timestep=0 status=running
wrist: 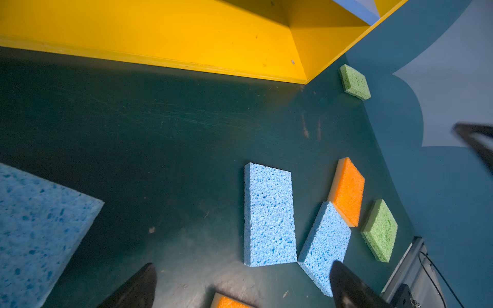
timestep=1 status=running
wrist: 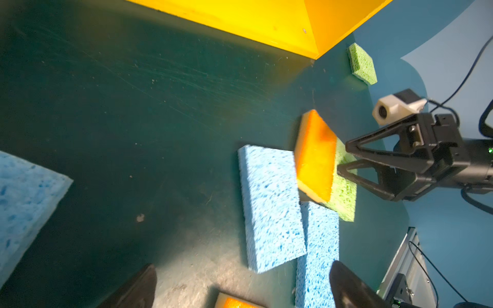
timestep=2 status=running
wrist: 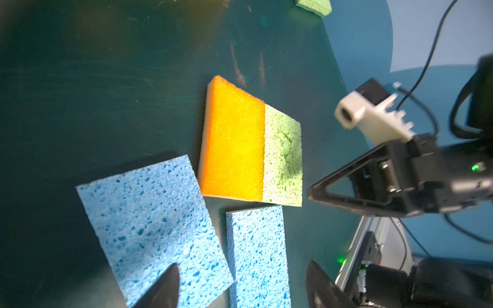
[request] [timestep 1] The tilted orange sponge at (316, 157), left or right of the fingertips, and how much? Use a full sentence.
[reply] The lateral move that lines the hand up with the tilted orange sponge at (316, 157) is 10.7 cm right.
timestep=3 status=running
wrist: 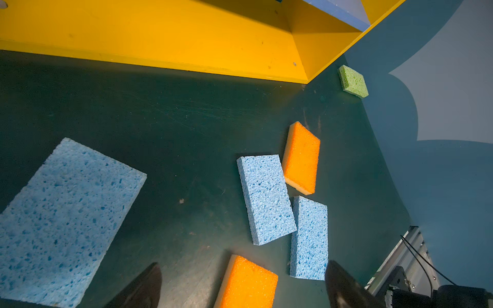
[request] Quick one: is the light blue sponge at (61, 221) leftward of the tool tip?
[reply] Yes
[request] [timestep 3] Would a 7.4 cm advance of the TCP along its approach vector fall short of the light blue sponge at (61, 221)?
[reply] No
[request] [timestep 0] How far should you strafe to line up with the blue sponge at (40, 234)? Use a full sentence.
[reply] The arm's lateral step to align the jaws with the blue sponge at (40, 234) is 14.3 cm left.
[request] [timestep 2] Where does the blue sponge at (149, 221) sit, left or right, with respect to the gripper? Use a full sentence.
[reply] The blue sponge at (149, 221) lies to the gripper's left.
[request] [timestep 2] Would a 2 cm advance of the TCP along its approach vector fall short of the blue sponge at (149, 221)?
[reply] Yes
